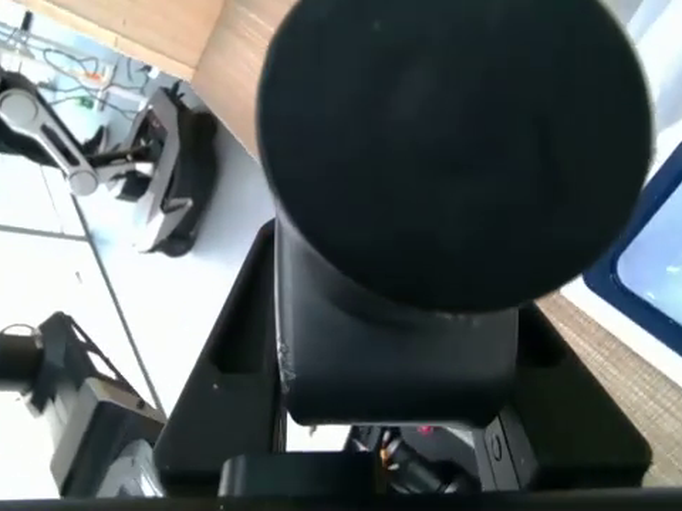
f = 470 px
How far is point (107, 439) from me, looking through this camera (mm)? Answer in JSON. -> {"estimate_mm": 537}
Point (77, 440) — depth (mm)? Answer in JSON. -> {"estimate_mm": 539}
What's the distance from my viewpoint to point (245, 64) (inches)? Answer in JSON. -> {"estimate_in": 23.6}
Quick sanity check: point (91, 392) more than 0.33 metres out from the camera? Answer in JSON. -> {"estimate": true}
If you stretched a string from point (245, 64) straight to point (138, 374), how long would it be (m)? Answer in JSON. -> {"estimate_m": 1.876}
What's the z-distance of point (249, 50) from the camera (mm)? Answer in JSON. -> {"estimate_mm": 595}
